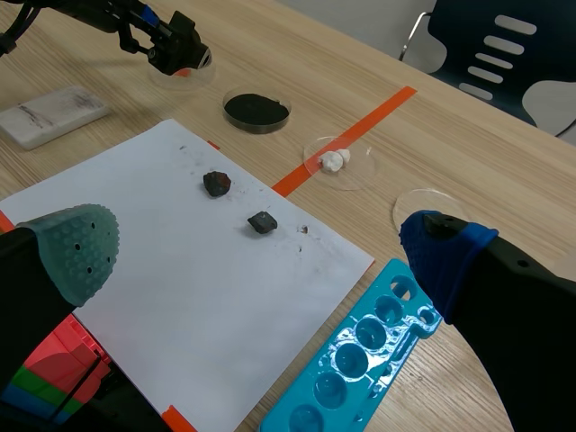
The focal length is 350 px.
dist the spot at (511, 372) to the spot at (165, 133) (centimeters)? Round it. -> 42
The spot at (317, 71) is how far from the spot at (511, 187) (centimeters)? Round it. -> 33
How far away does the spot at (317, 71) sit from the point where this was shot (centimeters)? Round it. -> 55
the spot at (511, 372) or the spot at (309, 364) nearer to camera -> spot at (511, 372)
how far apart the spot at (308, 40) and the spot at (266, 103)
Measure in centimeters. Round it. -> 21
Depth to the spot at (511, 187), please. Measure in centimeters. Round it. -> 44
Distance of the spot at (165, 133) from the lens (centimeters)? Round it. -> 42
